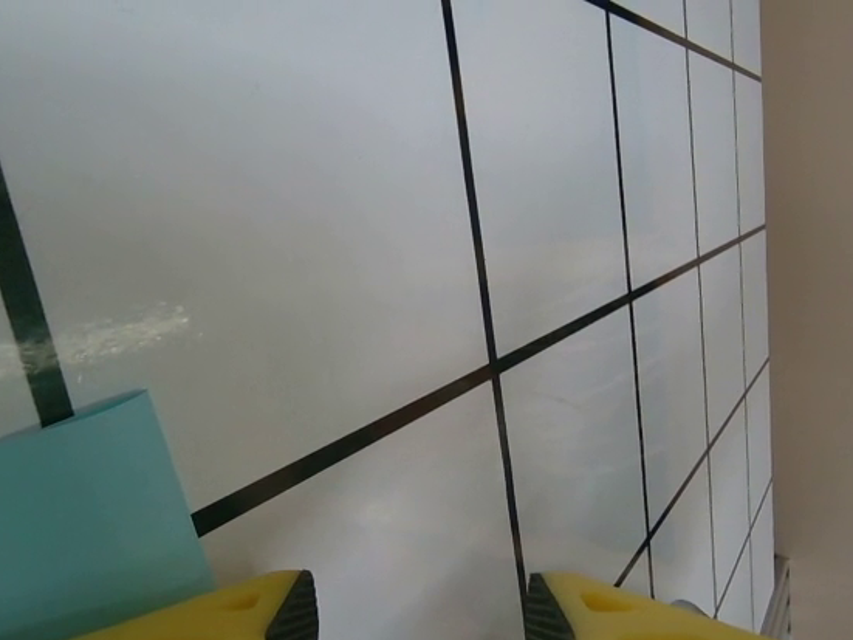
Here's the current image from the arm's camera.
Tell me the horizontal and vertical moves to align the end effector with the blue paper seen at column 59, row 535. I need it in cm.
left by 4.5, up by 2.2
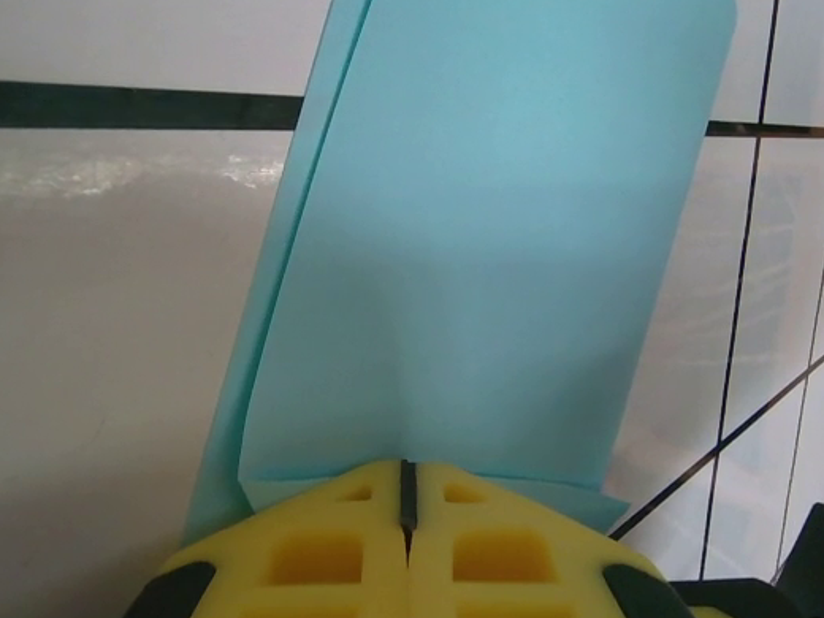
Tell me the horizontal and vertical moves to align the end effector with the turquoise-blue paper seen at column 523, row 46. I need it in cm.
right by 1.8, up by 5.9
